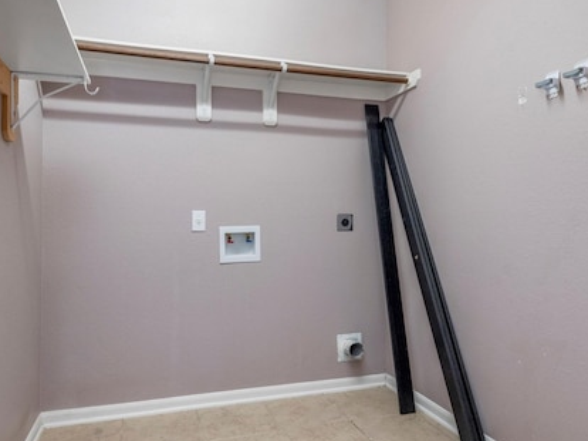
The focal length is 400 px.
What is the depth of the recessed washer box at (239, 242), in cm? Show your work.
Endpoints: (219, 244), (260, 244)
Real size ~ 24.1 cm
Size in pixels = 260 - 219 = 41 px
Depth = focal length * real size / size in pixels = 400 * 24.1 / 41 = 235.1 cm
